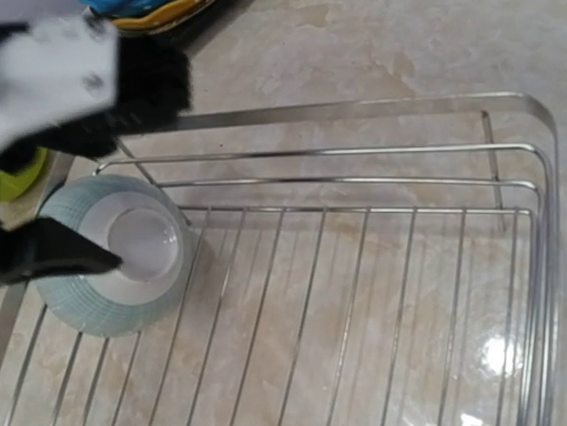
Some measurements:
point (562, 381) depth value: 28 cm
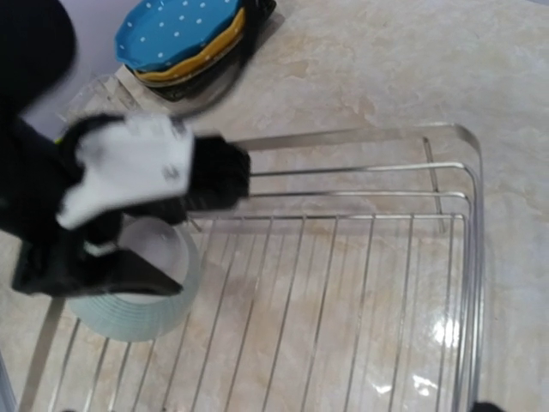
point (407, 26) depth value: 45 cm
